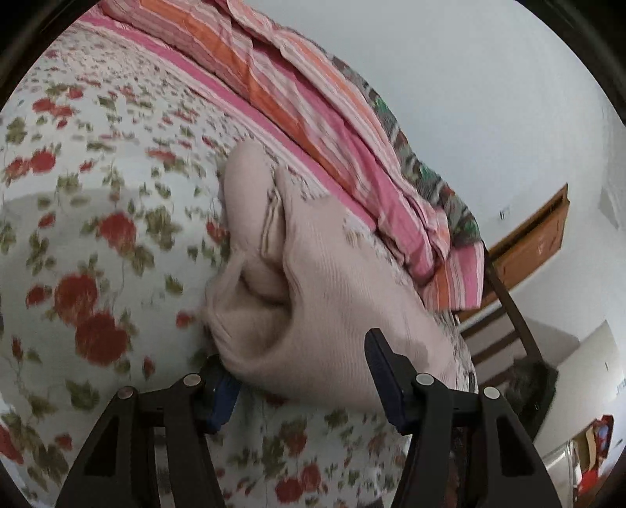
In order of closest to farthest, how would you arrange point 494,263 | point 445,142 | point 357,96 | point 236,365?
point 236,365
point 357,96
point 445,142
point 494,263

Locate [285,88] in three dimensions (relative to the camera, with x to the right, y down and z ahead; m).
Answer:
(-0.045, -0.354, 0.367)

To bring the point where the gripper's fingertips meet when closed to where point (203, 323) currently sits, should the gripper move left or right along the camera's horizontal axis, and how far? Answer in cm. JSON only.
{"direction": "left", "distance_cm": 5.0}

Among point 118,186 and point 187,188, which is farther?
point 187,188

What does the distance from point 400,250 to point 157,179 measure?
2.207 ft

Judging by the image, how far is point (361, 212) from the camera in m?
0.573

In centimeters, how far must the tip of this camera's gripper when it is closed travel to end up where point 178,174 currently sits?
13.1

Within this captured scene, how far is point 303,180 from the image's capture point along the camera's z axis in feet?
1.352

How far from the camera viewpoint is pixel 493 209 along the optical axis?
107.7cm

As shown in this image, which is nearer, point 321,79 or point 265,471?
point 265,471

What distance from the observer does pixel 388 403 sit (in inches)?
2.93

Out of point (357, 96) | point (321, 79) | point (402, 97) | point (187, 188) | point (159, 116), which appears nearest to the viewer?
point (187, 188)

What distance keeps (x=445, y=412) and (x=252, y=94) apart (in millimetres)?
517

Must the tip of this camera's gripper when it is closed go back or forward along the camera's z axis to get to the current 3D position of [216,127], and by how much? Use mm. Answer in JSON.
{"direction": "forward", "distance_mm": 115}

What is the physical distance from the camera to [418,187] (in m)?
0.704

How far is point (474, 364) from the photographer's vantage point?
0.670 meters

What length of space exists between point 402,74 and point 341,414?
89.3cm

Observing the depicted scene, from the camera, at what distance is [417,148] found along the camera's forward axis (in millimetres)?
753

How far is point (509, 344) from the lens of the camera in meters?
0.606

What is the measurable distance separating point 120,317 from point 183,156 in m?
0.132

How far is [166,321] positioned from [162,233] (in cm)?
4.7

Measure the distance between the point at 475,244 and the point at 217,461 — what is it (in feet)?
2.905

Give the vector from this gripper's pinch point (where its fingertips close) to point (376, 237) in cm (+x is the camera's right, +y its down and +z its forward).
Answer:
(19.2, -13.0, 52.8)

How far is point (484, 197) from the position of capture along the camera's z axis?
999 millimetres

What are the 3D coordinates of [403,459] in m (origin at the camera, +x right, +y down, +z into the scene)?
(0.110, 0.220, 0.201)

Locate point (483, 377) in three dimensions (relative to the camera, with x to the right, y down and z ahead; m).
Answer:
(0.614, 0.374, 0.620)

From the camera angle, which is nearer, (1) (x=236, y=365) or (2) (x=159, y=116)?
(1) (x=236, y=365)
